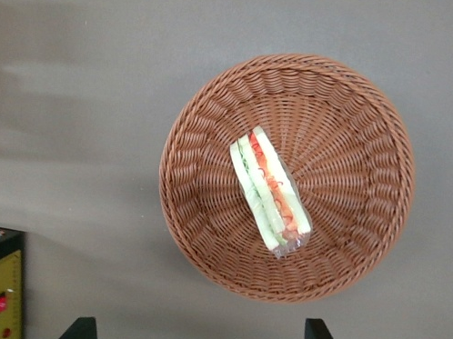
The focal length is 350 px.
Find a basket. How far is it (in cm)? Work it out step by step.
Pixel: (356, 161)
Edges: (159, 178), (413, 178)
Apparent span = 413 - 159 = 254 px
Actual span: about 29.1 cm
Distance = focal length * actual span / apparent span = 350 * 29.1 / 254 = 40.1 cm
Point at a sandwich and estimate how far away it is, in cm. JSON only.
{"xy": [269, 194], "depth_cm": 37.2}
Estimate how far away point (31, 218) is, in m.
0.51
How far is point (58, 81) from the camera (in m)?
0.46
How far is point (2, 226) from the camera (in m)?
0.51
